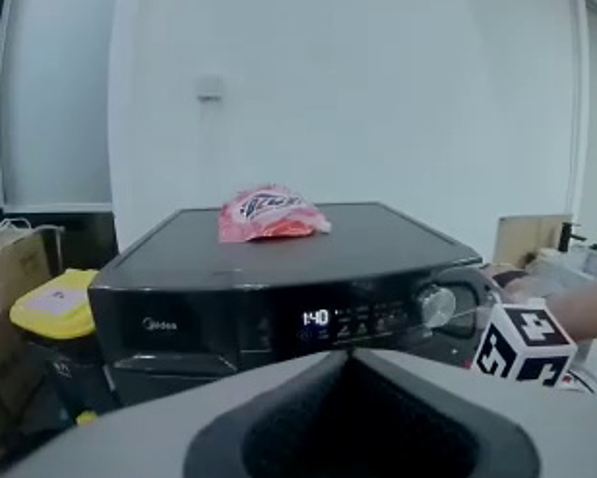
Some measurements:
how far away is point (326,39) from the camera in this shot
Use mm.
906 mm

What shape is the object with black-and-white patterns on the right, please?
A cube

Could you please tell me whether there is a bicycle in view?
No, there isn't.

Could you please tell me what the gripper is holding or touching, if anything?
The gripper does not appear to be holding anything.

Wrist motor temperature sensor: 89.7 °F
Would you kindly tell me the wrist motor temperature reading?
The wrist motor temperature reading is 89.7 °F.

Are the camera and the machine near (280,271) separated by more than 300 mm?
Yes

